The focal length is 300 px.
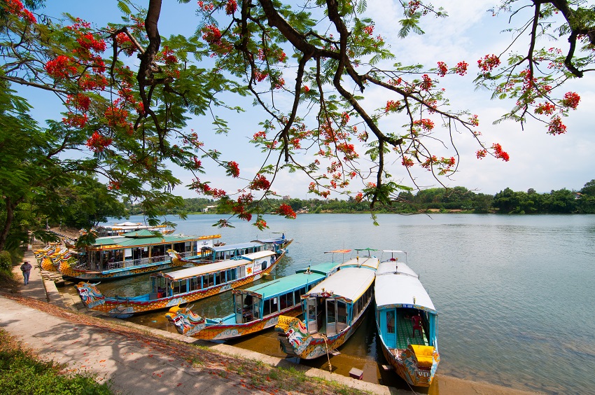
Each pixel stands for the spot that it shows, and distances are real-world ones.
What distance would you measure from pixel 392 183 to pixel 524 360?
10.9 meters

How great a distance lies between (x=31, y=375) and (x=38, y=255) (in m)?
23.6

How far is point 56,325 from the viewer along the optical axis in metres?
7.74

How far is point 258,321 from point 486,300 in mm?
12559

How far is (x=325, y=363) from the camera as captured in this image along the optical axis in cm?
942

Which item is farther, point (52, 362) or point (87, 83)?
point (87, 83)

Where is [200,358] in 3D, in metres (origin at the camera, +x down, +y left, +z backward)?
(3.59, 2.16, -6.66)

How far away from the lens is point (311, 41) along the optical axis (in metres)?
5.38

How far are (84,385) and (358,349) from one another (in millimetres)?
8862

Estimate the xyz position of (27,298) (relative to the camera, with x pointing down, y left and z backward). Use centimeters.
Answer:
(392, 1052, -1166)

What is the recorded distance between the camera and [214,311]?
14.5m

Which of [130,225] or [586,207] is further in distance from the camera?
[586,207]

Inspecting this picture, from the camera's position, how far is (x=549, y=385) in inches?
354

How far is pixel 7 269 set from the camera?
15.5 m

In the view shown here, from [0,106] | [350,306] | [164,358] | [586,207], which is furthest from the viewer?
[586,207]

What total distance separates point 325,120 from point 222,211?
271 centimetres

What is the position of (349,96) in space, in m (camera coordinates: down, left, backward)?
(-1.39, -0.71, -4.10)

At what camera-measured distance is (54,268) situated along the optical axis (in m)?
19.0

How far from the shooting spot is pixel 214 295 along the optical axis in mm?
16219

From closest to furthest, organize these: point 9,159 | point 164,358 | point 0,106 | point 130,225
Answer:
1. point 9,159
2. point 0,106
3. point 164,358
4. point 130,225

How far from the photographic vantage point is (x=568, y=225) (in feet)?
154

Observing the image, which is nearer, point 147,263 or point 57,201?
point 57,201

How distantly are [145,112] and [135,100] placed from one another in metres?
2.04
